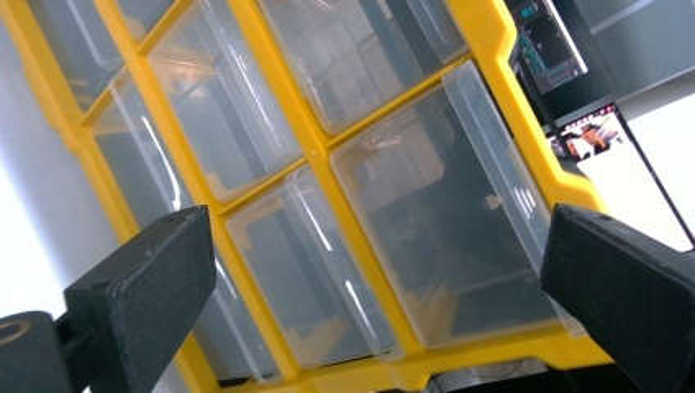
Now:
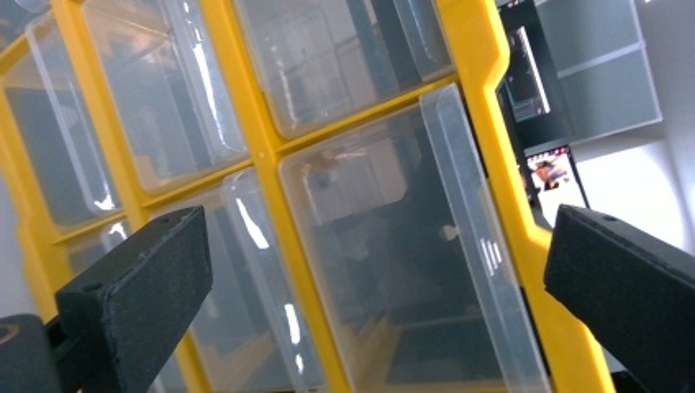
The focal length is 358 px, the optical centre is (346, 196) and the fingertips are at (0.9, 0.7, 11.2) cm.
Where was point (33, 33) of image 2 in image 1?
[115, 87]
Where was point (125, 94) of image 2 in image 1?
[189, 123]
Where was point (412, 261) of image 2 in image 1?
[461, 232]
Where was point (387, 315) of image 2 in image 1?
[444, 282]
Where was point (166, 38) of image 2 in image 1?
[212, 70]
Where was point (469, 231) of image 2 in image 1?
[502, 183]
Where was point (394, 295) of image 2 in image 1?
[448, 266]
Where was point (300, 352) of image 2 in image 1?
[373, 324]
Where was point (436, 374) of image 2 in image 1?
[495, 321]
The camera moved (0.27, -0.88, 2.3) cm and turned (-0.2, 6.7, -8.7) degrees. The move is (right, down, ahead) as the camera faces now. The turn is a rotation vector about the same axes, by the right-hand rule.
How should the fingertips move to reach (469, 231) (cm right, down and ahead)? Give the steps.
In image 1: (502, 183)
Lens distortion: small
Corrected for the turn = (502, 183) rotated by (0.2, -6.7, 8.7) degrees = (455, 202)
Shift in y = 202 - 231 = -29 px
Pixels from centre = 202 - 196 = 6 px
Depth = (focal length · move down - pixels from centre · move ahead) / shift = (358 · (-0.88) - 6 · 2.3) / (-29) = (-315.04 - 13.8) / (-29) = -328.84 / (-29) = 11.3 cm
Right of the camera = (x - centre x) · depth / focal length = (469 - 346) · 11.3 / 358 = 3.9 cm
Down from the camera = (y - centre y) · depth / focal length = (231 - 196) · 11.3 / 358 = 1.1 cm
Offset = (right, down, depth) - fingertips = (3.9, 1.1, 11.3) - (0.9, 0.7, 11.2) = (3.0, 0.4, 0.1) cm
Is that point where the fingertips would close? maybe
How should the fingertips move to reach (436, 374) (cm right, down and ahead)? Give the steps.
In image 1: (495, 321)
Lens distortion: small
Corrected for the turn = (495, 321) rotated by (0.2, -6.7, 8.7) degrees = (429, 332)
Shift in y = 332 - 374 = -42 px
Pixels from centre = 332 - 196 = 136 px
Depth = (focal length · move down - pixels from centre · move ahead) / shift = (358 · (-0.88) - 136 · 2.3) / (-42) = (-315.04 - 312.8) / (-42) = -627.84 / (-42) = 14.9 cm
Right of the camera = (x - centre x) · depth / focal length = (436 - 346) · 14.9 / 358 = 3.7 cm
Down from the camera = (y - centre y) · depth / focal length = (374 - 196) · 14.9 / 358 = 7.4 cm
Offset = (right, down, depth) - fingertips = (3.7, 7.4, 14.9) - (0.9, 0.7, 11.2) = (2.8, 6.7, 3.7) cm
Is that point where the fingertips would close? no
